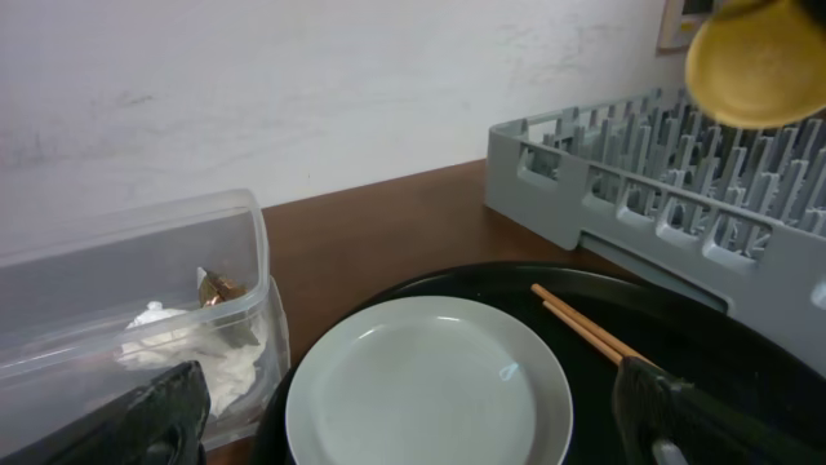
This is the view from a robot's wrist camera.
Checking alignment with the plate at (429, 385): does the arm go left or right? right
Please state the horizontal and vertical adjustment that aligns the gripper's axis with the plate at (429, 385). right: 12 millimetres / down: 162 millimetres
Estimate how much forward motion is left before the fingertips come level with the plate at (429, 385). 155 millimetres
